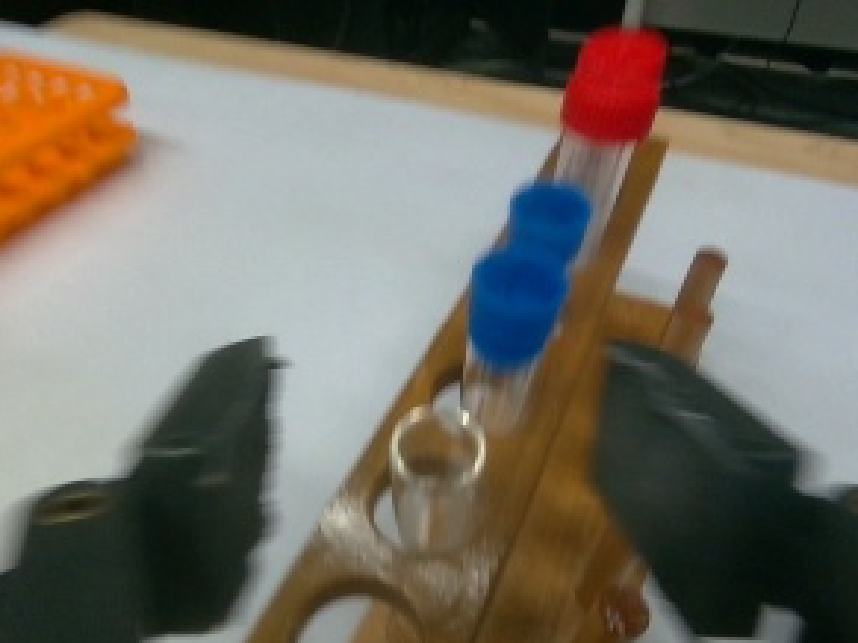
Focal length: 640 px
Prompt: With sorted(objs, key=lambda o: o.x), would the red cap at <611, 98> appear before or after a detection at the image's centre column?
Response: after

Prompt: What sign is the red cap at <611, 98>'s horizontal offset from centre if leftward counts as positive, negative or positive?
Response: negative

